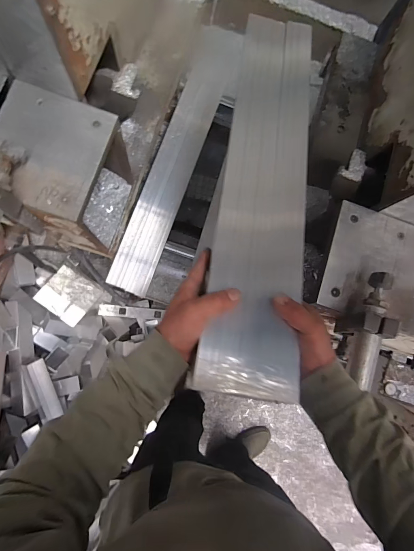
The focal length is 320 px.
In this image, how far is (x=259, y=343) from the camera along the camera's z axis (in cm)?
39.0

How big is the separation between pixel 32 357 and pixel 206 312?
0.858m

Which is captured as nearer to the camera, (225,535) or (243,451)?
(225,535)

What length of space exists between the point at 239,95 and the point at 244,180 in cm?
18.6

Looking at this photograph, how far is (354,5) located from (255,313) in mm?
1521

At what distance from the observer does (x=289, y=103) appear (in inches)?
21.70

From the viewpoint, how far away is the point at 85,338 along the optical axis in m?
1.130

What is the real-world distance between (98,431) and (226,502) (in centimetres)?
17.7

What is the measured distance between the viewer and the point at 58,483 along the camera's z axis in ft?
1.023

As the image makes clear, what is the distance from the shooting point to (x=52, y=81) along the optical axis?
46.1cm

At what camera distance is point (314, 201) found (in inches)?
30.41

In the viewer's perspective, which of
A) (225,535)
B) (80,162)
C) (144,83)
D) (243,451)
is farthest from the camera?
(243,451)

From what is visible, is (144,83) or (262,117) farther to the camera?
(144,83)

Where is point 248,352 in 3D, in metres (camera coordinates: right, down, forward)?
(0.051, 0.094, 0.387)

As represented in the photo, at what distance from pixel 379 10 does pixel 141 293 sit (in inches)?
55.81

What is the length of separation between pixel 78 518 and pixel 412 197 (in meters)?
0.579

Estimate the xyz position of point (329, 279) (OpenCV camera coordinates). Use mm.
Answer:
(197, 7, 506)

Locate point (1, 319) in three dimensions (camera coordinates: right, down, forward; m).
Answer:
(-0.629, 0.136, 0.970)

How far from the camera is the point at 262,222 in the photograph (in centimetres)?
45.5

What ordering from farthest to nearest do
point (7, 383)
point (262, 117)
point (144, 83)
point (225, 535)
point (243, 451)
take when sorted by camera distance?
point (243, 451) > point (7, 383) > point (144, 83) > point (262, 117) > point (225, 535)

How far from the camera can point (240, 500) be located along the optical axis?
0.388m

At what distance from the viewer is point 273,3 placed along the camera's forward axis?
51.13 inches

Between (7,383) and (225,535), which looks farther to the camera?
(7,383)
